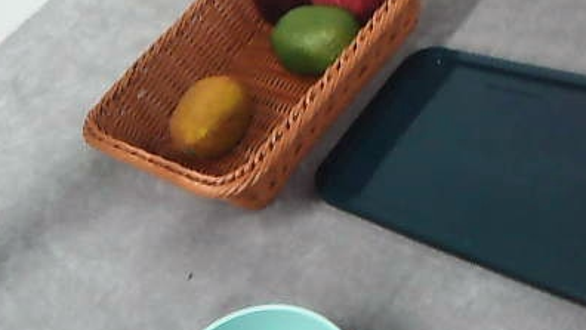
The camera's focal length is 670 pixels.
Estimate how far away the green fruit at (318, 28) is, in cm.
50.7
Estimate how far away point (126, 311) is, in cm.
49.0
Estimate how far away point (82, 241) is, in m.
0.553
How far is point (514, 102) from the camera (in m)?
0.470
